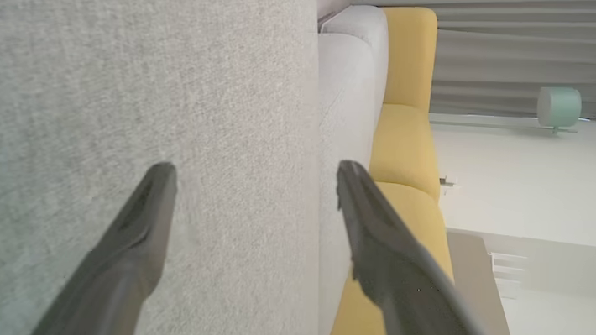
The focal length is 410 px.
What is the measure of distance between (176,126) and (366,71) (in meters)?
1.258

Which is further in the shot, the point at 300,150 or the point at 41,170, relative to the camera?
the point at 300,150

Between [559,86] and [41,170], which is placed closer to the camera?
[41,170]

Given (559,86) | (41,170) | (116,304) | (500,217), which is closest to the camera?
(116,304)

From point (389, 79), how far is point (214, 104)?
2821 millimetres

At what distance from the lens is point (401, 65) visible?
2.814m

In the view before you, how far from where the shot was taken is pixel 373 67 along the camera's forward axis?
4.973 feet

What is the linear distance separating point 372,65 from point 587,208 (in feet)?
5.072

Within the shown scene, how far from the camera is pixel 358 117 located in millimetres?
1051

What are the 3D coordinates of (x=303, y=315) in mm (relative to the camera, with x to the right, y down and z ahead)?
(4, 127, 364)

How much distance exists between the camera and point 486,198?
2.361m

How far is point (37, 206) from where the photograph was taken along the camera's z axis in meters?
0.095

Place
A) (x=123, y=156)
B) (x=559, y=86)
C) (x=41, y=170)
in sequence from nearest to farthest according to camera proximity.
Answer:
(x=41, y=170)
(x=123, y=156)
(x=559, y=86)

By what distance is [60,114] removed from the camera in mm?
98

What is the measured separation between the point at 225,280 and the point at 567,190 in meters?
2.748

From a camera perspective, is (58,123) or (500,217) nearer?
(58,123)

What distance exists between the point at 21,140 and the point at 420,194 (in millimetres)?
1768

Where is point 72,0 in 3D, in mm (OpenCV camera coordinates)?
(-56, -42, 95)

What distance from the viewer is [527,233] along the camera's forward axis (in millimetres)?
2054

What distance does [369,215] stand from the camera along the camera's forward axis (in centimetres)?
8.9

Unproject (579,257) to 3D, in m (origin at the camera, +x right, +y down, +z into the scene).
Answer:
(1.267, 0.404, 1.989)

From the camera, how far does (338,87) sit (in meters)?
0.927

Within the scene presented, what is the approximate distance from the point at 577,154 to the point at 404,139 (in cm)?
151.2
